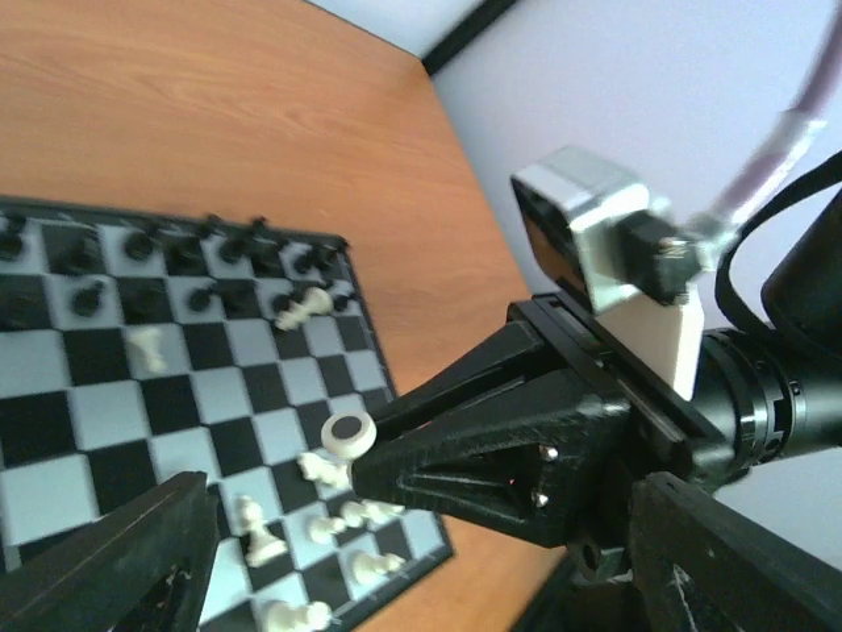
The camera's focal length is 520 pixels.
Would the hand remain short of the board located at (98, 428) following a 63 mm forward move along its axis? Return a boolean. True
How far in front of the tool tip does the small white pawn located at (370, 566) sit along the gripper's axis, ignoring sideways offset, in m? Roughly 0.153 m.
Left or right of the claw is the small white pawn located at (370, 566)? Left, no doubt.
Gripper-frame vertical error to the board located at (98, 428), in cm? For the arm to point straight at the board located at (98, 428), its up/down shift in the gripper's frame is 8.5 cm down.
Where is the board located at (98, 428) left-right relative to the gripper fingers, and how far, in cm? 16.2 cm left, approximately.
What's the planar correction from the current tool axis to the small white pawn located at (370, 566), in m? The gripper should go 0.032 m left and 0.204 m down.
